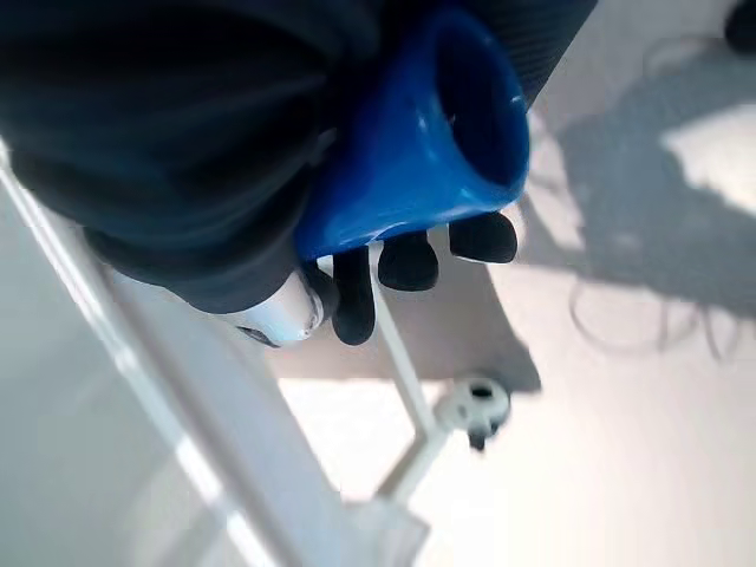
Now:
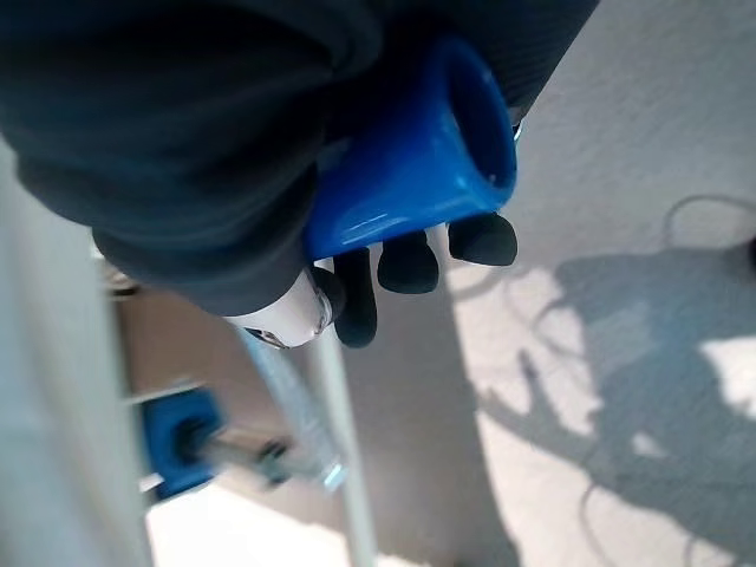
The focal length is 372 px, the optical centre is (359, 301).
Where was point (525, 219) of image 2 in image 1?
hidden
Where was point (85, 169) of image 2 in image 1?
on the gripper
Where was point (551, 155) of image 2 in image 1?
out of view
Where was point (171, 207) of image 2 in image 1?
on the gripper
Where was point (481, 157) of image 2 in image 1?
on the gripper
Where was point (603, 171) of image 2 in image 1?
out of view
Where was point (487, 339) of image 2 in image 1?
hidden
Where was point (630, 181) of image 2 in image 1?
out of view
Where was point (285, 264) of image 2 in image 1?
on the gripper
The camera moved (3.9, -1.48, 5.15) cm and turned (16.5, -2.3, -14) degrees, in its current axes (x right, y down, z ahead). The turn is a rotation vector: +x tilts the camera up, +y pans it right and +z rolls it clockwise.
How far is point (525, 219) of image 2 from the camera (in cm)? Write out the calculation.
Same point in image 1: hidden, so can't triangulate
Depth ≈ 44.1 cm
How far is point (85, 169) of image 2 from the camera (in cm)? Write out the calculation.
Same point in image 1: it moves with the camera, so can't triangulate
Depth ≈ 4.8 cm
